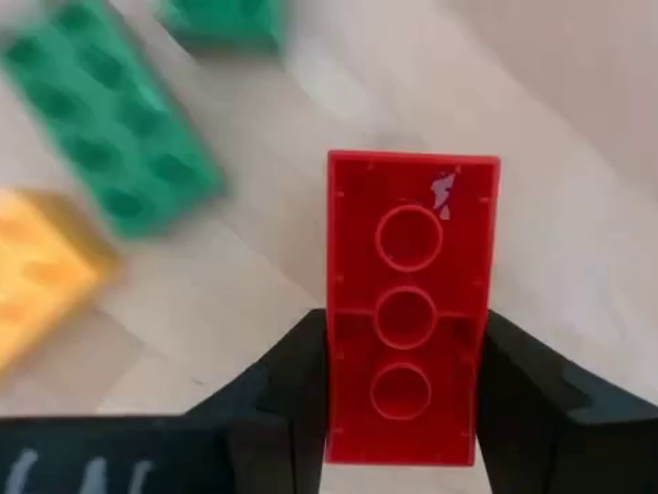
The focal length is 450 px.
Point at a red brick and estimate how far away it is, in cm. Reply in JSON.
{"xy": [411, 305], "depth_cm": 8.6}
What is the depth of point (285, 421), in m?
0.060
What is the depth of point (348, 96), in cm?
13.8
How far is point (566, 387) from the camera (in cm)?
6.6
